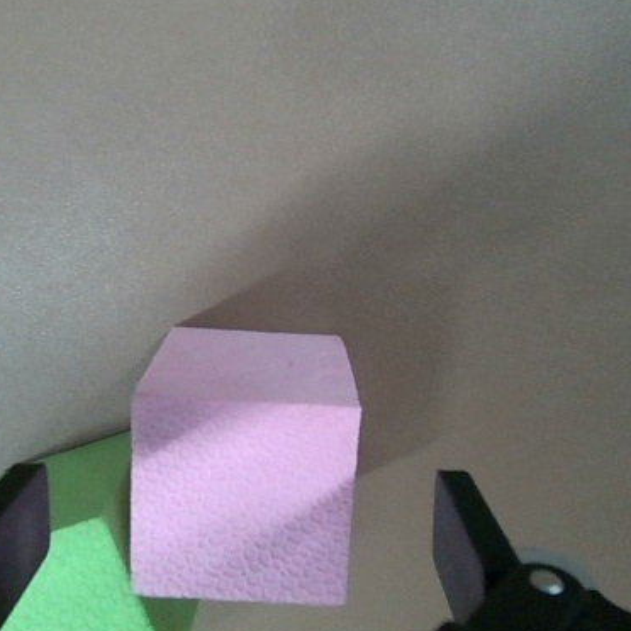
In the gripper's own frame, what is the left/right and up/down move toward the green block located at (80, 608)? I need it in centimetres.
left 4.8 centimetres, down 4.2 centimetres
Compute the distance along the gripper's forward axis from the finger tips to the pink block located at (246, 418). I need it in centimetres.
0.9 centimetres
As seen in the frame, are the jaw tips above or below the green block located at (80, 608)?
above
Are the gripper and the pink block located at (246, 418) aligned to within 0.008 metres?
no
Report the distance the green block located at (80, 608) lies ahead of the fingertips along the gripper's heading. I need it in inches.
0.8 inches
